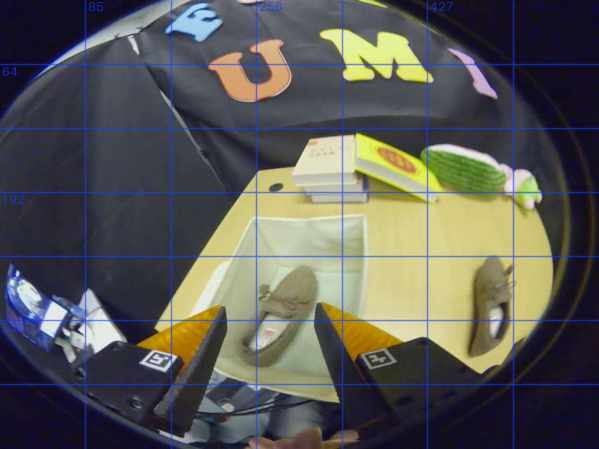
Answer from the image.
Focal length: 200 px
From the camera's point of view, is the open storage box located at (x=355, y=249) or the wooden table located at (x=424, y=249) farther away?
wooden table

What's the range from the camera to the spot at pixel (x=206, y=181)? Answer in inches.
37.1

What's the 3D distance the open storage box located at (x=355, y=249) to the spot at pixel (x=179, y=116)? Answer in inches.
40.1

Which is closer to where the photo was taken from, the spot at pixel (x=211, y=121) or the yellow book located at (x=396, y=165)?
yellow book located at (x=396, y=165)

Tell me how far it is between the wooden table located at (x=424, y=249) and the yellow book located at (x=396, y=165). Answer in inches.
10.0

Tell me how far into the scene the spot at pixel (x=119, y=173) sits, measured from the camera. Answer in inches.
22.4

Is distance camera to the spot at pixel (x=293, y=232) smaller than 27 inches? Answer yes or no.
Yes.

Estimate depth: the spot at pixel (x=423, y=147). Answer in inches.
25.4

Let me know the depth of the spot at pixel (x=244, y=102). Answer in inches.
26.7

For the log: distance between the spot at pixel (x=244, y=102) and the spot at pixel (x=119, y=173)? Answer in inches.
24.4

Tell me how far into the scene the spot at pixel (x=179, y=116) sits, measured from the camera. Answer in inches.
29.1

